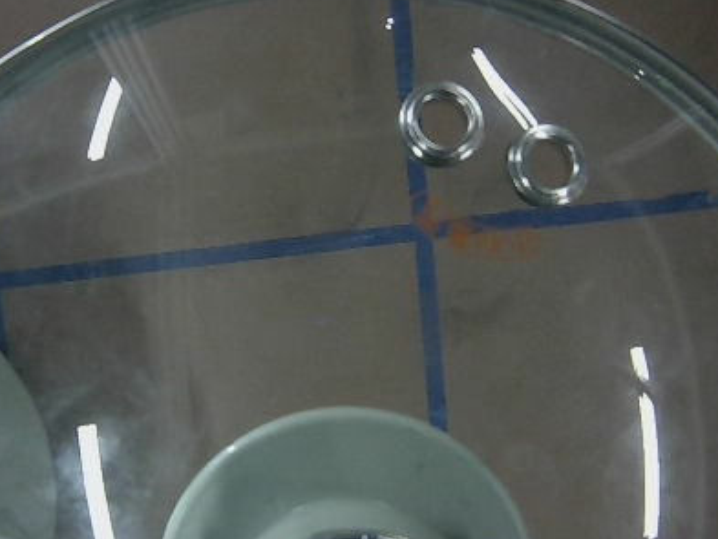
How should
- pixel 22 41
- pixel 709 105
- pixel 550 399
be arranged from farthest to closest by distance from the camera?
1. pixel 22 41
2. pixel 550 399
3. pixel 709 105

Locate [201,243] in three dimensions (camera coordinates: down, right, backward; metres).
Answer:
(-0.012, -0.076, -0.405)

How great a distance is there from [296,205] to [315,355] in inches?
3.05

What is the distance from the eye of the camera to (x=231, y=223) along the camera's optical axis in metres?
0.406

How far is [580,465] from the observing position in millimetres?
395

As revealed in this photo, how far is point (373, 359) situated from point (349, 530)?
1.016ft

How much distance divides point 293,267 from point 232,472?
0.270 m

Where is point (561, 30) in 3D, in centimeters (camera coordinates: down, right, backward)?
(-4.0, 3.3, -14.4)

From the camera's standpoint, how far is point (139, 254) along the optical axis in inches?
15.03

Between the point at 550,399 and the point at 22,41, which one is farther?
the point at 22,41

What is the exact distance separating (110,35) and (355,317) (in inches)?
11.77

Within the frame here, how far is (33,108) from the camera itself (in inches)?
6.15

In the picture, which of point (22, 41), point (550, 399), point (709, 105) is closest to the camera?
point (709, 105)

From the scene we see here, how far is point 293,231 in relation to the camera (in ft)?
1.350

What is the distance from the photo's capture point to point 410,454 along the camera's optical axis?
0.152m

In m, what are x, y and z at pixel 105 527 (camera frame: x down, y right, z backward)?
(0.069, -0.068, -0.221)

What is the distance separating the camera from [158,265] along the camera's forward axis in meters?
0.388

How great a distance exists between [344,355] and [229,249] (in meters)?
0.080

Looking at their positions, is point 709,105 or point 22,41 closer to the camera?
point 709,105

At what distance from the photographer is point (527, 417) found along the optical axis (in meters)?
0.408

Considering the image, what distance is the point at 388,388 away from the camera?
0.455m

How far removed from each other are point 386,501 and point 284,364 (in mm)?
274
